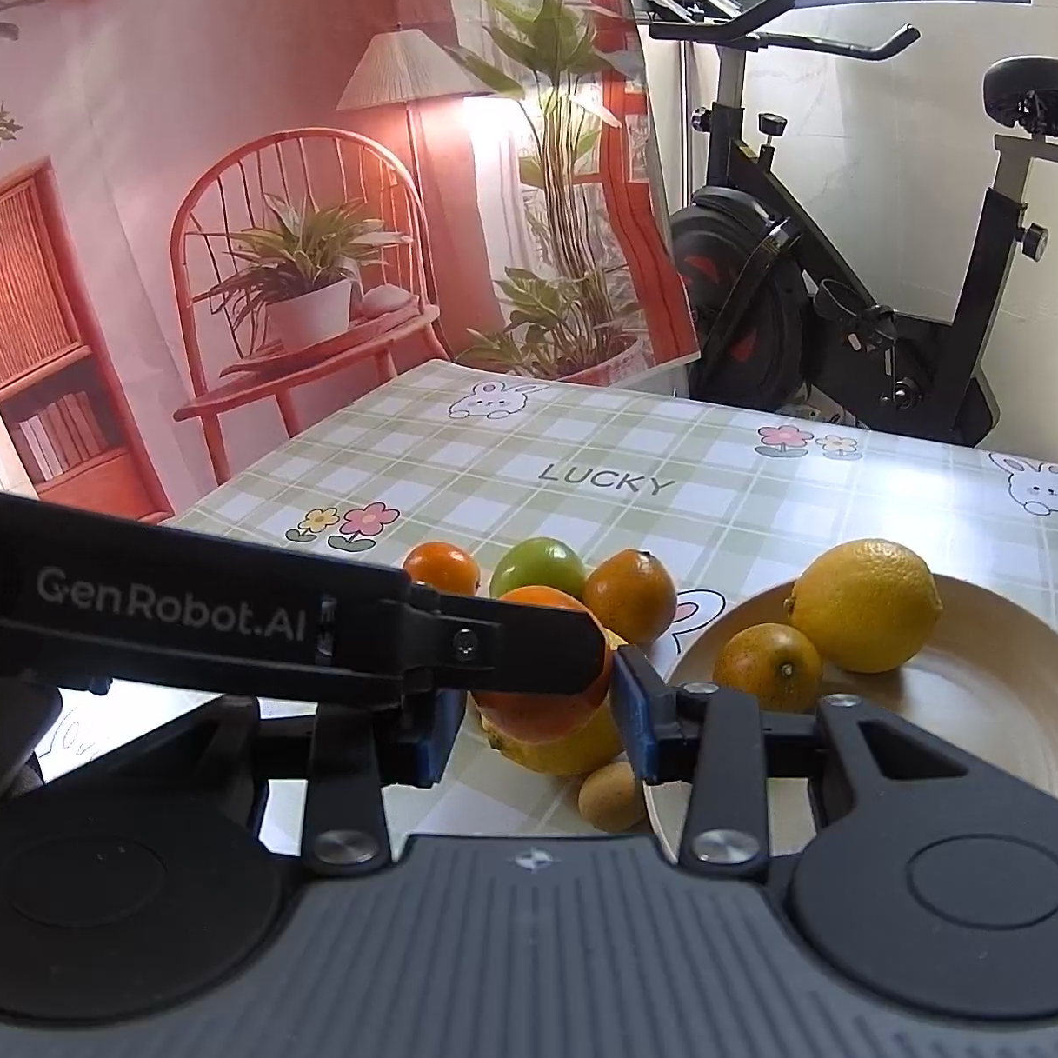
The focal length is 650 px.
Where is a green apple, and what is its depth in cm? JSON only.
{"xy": [544, 561], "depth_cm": 29.9}
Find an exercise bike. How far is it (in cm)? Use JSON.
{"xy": [781, 310], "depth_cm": 111.7}
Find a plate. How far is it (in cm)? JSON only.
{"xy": [994, 682], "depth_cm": 22.2}
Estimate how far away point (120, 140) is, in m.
0.648
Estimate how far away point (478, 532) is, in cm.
40.1
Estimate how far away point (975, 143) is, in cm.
84.8
